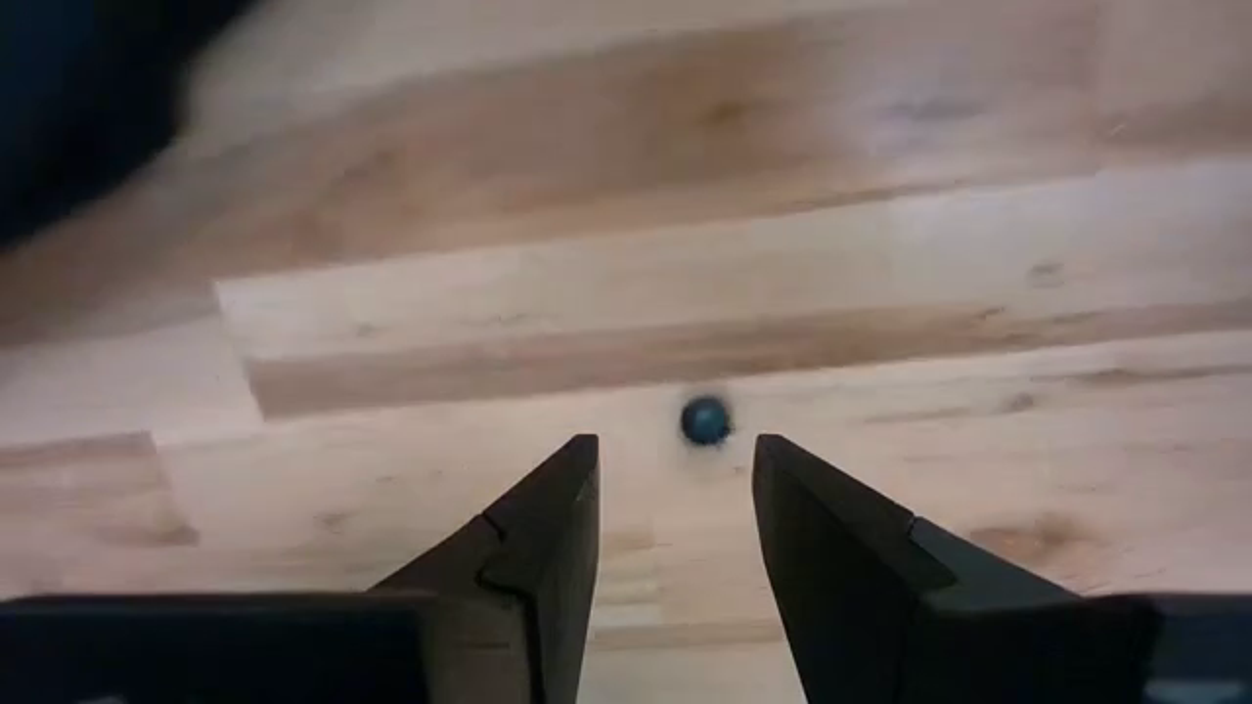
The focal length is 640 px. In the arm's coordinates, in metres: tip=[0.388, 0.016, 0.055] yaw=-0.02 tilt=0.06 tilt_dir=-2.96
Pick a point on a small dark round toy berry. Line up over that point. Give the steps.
Small dark round toy berry: pixel (707, 411)
Going straight down, the gripper lands at: (681, 339)
Error right in the picture: about 0.006 m
Error up in the picture: about -0.018 m
Picture right, in the arm's axes = (cos(yaw), sin(yaw)) = (cos(-0.02), sin(-0.02)) = (1.000, -0.020)
Picture up, in the arm's axes = (-sin(yaw), cos(yaw)) = (0.020, 1.000)
Move = error right * picture right + error up * picture up = 0.006 * (1.000, -0.020) + (-0.018) * (0.020, 1.000) = (0.006, -0.018) m
Target = tip + move = (0.388, 0.016) + (0.006, -0.018) = (0.394, -0.002) m
Length of the move = sqrt(0.006^2 + (-0.018)^2) = 0.019 m
Lined up before the move (within 0.02 m)? 0.019 < 0.02, so yes
